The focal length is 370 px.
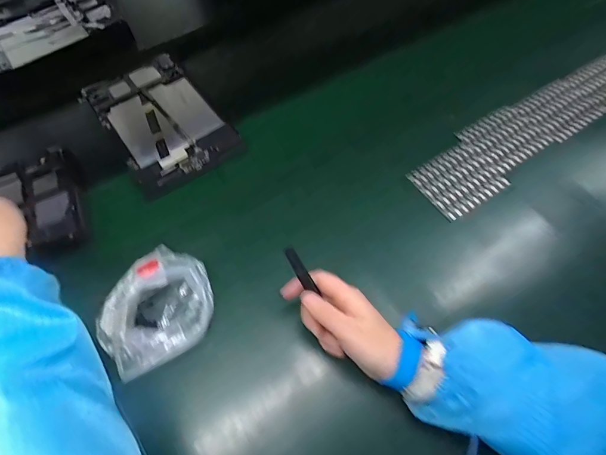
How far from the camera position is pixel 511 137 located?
571 mm

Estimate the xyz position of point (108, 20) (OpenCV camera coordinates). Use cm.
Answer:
(-33.5, -35.4, 61.8)

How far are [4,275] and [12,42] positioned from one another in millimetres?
556

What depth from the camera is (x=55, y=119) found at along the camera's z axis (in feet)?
2.04

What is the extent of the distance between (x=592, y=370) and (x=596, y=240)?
26.9cm

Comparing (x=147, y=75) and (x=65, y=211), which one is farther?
(x=147, y=75)

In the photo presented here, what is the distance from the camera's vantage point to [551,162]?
24.14 inches

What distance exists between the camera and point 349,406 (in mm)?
392

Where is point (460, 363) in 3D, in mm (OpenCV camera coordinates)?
(134, 118, 332)

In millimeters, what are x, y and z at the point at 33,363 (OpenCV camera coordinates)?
(-177, 89, 233)

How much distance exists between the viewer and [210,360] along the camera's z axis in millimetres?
413

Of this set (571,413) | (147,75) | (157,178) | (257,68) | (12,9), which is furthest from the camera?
(257,68)

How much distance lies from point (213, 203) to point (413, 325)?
0.32 m

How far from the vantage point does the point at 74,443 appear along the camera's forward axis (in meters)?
0.22

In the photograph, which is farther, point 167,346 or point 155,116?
point 155,116

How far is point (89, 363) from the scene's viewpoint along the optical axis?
10.72 inches

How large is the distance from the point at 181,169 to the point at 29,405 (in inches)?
13.47

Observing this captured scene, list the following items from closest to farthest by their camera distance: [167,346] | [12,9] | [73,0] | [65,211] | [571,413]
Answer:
[571,413] → [167,346] → [65,211] → [73,0] → [12,9]

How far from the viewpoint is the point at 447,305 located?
656 millimetres

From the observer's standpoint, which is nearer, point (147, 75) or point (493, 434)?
point (493, 434)

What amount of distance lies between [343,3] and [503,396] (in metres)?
1.12

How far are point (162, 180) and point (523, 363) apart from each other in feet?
1.47

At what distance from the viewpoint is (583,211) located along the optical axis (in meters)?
0.55
